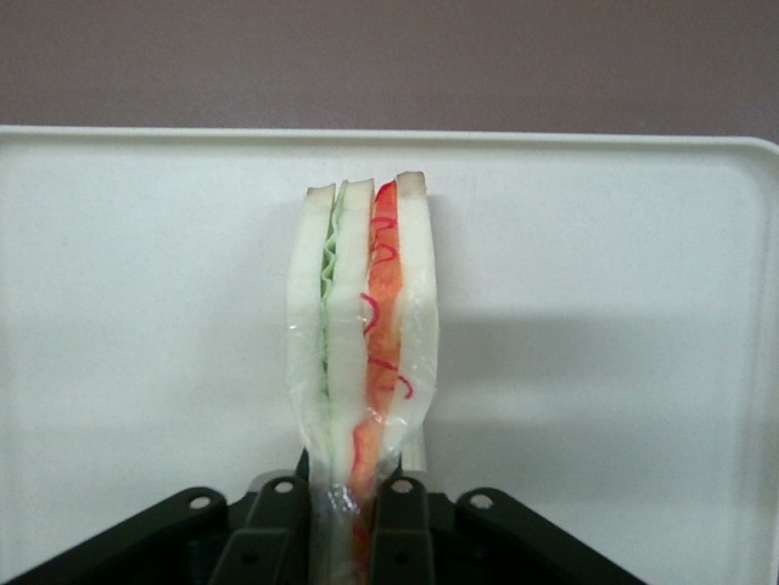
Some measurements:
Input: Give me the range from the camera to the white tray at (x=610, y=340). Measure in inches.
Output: 8.5 inches
